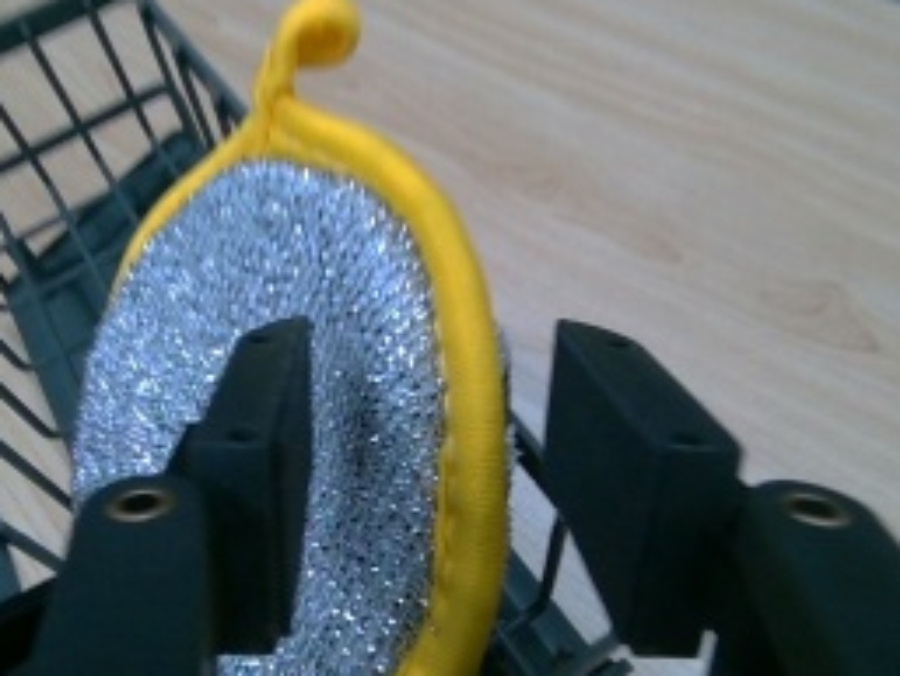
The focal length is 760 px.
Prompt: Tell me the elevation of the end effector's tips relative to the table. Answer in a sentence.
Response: The drop is 12.2 cm.

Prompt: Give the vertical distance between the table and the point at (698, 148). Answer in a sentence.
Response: It's 0.0 cm up.

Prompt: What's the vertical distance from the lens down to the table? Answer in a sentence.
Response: The camera is at 22.0 cm.

